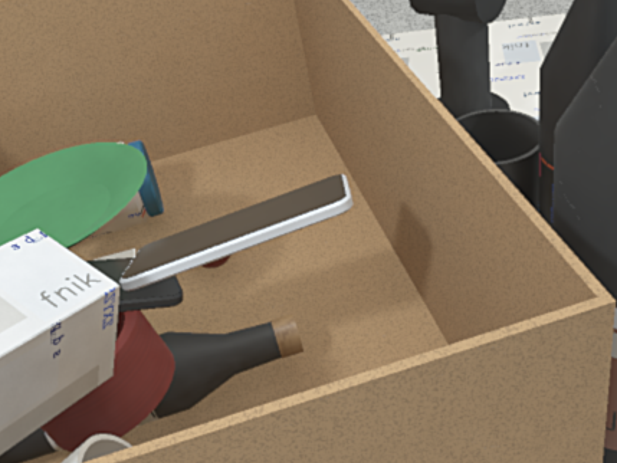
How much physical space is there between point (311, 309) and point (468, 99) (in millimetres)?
274

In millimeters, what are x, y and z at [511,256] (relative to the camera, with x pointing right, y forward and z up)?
(104, 406, -13)

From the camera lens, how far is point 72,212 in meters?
0.582

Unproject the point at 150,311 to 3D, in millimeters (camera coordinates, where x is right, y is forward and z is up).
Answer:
(-140, 694, -70)

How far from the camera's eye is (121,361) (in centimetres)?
47.5

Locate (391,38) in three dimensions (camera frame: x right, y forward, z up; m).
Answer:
(0.111, 1.048, 0.259)

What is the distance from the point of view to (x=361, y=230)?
0.731 m

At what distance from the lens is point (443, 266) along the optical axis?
0.547 meters

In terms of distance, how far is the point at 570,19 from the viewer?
19.75 inches

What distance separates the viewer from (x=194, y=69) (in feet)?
2.782

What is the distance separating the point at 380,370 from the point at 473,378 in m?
0.041

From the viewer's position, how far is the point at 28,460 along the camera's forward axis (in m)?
0.572

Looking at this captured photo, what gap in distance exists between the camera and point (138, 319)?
49.7 centimetres

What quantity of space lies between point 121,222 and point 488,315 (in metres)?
0.414

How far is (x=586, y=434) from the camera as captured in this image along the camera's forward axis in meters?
0.364
